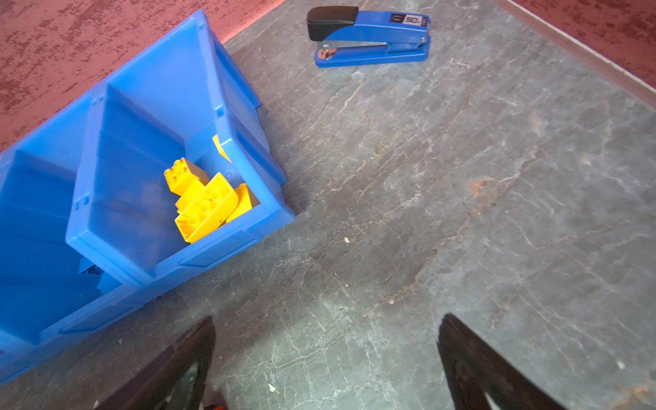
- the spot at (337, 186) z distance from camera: 25.6 cm
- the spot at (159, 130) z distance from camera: 32.1 cm
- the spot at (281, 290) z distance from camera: 23.4 cm
